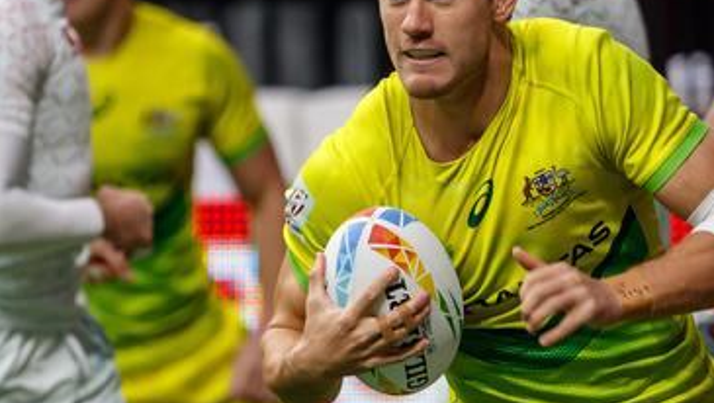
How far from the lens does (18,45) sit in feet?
40.6

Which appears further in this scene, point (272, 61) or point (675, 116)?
point (272, 61)

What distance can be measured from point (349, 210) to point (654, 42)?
1076 centimetres

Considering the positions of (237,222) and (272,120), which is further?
(272,120)

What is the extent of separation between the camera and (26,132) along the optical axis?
12289mm

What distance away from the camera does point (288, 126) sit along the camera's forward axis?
73.4ft

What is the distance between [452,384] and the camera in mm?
11264

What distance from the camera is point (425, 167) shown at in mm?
10788

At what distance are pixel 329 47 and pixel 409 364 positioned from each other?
42.5ft

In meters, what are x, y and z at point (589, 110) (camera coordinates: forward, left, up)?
(10.64, -0.45, 0.17)

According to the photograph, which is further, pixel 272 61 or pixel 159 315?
pixel 272 61

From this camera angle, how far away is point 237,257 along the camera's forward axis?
17.6 meters

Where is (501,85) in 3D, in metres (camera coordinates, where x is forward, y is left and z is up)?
(10.82, -0.28, 0.23)

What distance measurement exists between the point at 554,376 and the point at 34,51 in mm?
1993

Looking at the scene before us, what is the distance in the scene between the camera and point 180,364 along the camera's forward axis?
15.7m

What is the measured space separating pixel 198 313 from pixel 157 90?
0.75 m

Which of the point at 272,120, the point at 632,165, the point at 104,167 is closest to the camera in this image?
the point at 632,165

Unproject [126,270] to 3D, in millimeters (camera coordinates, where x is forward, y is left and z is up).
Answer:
(13076, 545, -164)

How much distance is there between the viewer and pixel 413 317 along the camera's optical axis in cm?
1011

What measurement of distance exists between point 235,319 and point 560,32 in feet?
17.6

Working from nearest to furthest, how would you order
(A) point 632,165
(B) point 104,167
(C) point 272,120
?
(A) point 632,165 < (B) point 104,167 < (C) point 272,120

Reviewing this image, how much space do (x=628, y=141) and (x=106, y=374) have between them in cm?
299

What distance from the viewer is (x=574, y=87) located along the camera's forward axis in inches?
422
